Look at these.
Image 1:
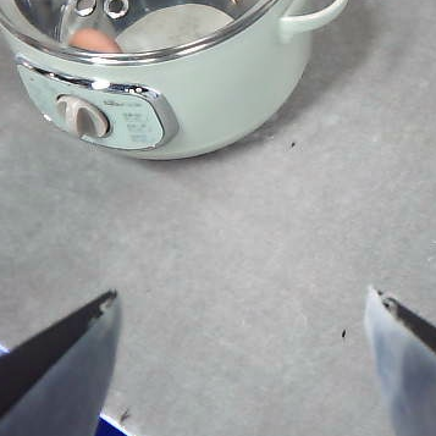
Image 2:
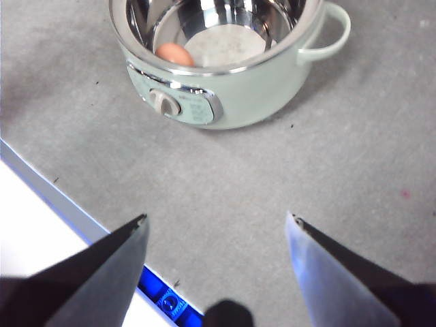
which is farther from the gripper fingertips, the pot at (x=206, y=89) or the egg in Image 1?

the egg

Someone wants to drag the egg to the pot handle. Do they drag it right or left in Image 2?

right

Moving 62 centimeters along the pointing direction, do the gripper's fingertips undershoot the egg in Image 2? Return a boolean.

false

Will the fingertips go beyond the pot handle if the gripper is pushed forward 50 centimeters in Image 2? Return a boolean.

true

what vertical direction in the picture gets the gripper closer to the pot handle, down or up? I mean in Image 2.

up

